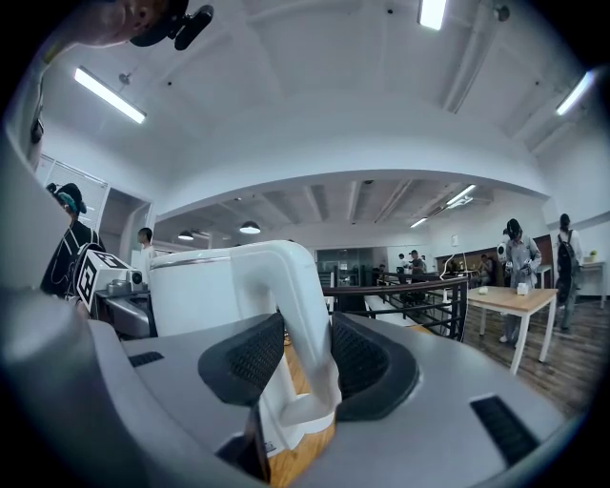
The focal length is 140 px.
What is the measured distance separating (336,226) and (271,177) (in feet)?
17.00

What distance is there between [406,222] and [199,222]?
9236 mm

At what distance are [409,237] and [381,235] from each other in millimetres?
1315

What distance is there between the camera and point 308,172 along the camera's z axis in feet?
4.85

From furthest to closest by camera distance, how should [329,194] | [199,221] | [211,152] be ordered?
[199,221] → [329,194] → [211,152]

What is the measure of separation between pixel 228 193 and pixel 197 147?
1673 millimetres

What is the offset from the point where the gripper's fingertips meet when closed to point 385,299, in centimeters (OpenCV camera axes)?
(233.0, 155.8, 358.2)

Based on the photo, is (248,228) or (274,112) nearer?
(274,112)

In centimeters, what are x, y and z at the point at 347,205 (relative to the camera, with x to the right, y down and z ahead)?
(171.8, -155.0, 558.1)

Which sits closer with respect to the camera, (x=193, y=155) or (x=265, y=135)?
(x=265, y=135)

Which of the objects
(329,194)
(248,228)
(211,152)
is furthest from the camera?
(329,194)

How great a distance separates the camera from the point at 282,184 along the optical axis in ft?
5.30

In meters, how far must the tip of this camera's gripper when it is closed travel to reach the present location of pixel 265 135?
2.35

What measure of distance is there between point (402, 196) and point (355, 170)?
161.61 inches

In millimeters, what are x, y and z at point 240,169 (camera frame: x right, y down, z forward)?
(-862, -1006, 1725)

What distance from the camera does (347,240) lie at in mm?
6208

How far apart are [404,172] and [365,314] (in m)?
1.53

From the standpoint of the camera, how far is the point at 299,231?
670.2 centimetres

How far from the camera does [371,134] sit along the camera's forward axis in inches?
55.44

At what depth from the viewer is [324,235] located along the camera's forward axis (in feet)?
21.25

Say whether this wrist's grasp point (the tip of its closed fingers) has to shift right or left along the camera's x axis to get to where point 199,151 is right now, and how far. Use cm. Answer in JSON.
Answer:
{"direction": "left", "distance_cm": 197.3}

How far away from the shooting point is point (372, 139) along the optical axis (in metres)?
1.40

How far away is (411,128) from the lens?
131.1 centimetres

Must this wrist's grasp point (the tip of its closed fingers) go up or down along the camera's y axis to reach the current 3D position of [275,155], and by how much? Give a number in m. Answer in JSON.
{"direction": "up", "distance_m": 1.158}

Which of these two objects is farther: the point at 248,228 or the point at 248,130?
the point at 248,228

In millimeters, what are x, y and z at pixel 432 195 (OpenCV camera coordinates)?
(4251, -1602, 3762)

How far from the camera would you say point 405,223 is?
5757 mm
